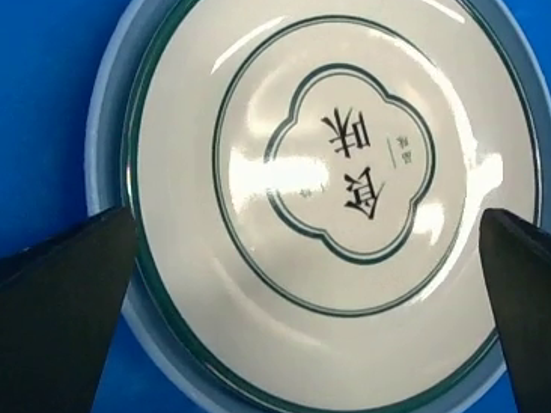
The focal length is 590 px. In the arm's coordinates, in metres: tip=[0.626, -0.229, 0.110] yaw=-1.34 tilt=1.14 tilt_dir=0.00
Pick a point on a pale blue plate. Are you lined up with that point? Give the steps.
Pale blue plate: pixel (101, 142)
Spot straight below the gripper: (244, 237)
Error right in the image ≈ -0.049 m
Error up in the image ≈ 0.026 m
Image right, in the arm's axes = (cos(yaw), sin(yaw)) = (cos(-1.34), sin(-1.34)) = (0.229, -0.973)
Image up, in the arm's axes = (-sin(yaw), cos(yaw)) = (0.973, 0.229)
Move = error right × image right + error up × image up = -0.049 × (0.229, -0.973) + 0.026 × (0.973, 0.229) = (0.014, 0.054) m
New position = tip + move = (0.626, -0.229) + (0.014, 0.054) = (0.640, -0.175) m
Distance to move = √(0.014² + 0.054²) = 0.056 m
Lined up (within 0.02 m)? 0.056 ≥ 0.02, so no
